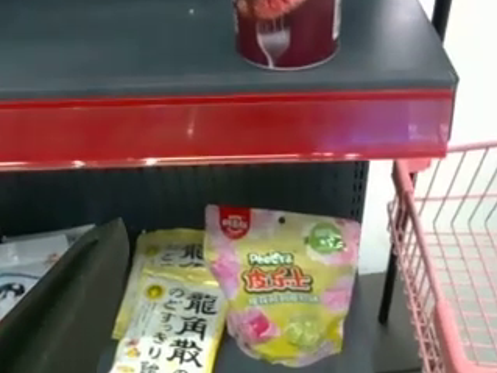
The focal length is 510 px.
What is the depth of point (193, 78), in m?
0.297
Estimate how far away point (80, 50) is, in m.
0.326
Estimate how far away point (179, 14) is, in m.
0.366
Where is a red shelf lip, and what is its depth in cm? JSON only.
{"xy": [5, 136], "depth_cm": 30.4}
